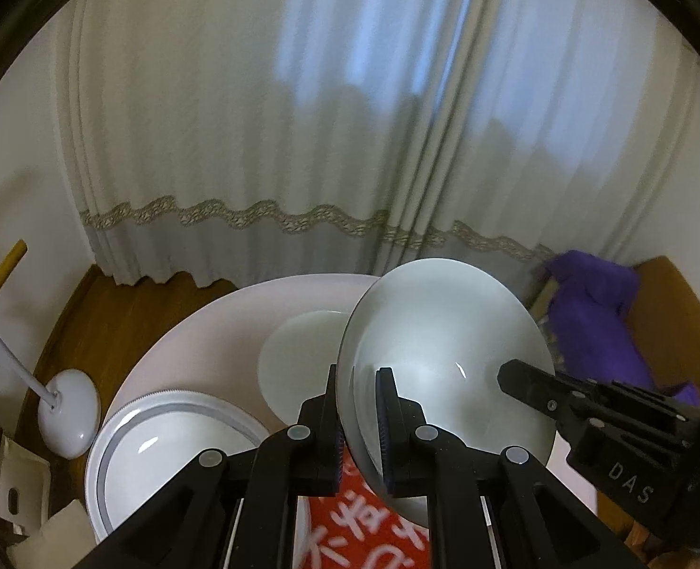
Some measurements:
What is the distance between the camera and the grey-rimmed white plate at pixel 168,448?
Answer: Roughly 209 mm
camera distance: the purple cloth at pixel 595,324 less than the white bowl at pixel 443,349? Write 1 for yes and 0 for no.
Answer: 0
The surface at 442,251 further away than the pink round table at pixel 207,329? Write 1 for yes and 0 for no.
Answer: 1
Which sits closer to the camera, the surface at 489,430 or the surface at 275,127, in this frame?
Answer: The surface at 489,430
